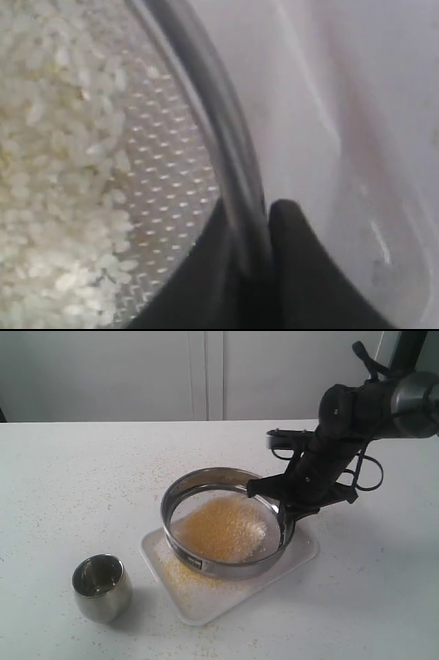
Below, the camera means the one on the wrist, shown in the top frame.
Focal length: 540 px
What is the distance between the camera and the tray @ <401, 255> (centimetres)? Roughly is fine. ~16 centimetres.
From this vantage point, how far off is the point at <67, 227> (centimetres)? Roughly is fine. ~14 centimetres.
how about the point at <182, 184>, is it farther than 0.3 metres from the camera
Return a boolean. False
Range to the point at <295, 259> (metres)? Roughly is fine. ~0.10 metres.
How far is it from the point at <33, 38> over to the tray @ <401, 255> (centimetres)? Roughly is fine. ~12 centimetres.
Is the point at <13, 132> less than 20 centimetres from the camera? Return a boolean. True
